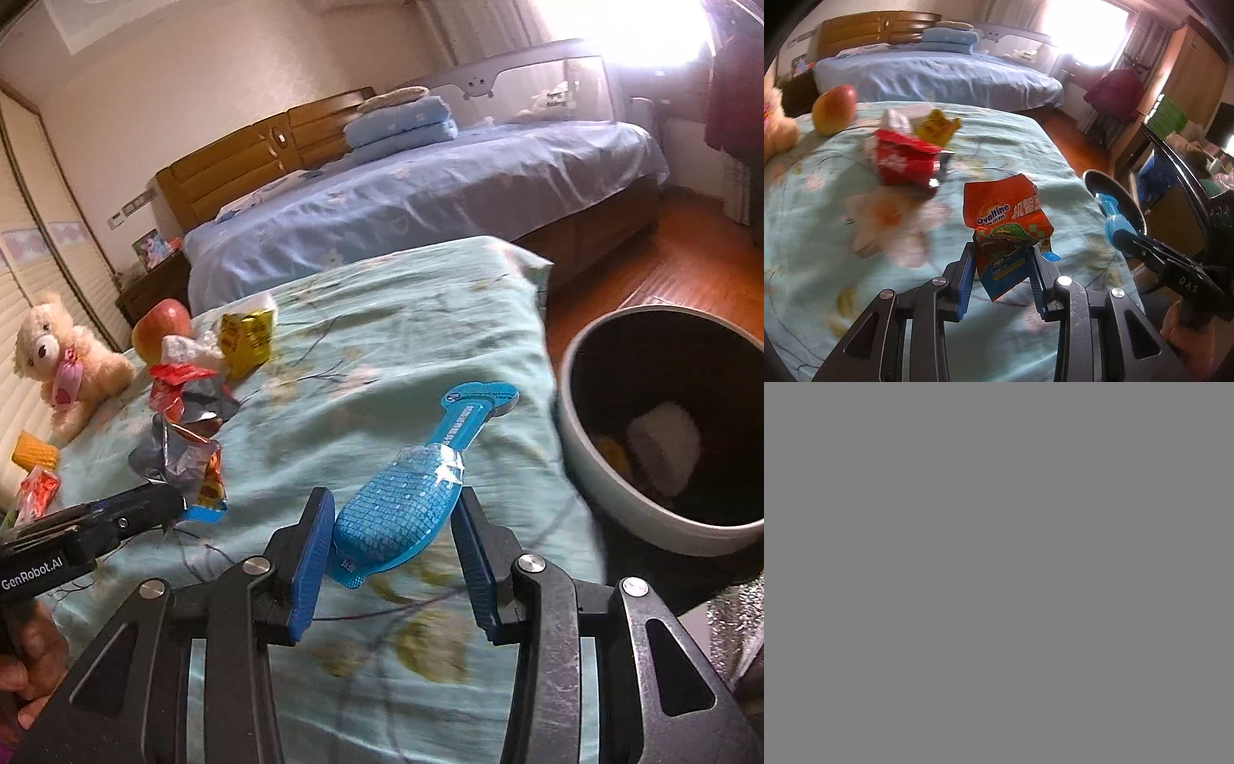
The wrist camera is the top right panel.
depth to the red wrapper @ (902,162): 134 mm
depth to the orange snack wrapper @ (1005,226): 109 mm
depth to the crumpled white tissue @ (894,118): 152 mm
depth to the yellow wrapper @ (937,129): 200 mm
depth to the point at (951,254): 147 mm
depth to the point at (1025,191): 116 mm
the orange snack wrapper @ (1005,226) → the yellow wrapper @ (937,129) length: 159 mm
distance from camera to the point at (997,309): 127 mm
